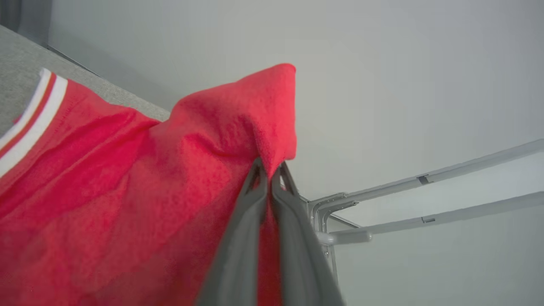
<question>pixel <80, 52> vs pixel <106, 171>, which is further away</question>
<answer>pixel <80, 52></answer>
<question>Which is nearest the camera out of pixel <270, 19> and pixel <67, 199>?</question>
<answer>pixel <67, 199></answer>
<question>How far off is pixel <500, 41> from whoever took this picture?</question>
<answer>31.4 cm</answer>
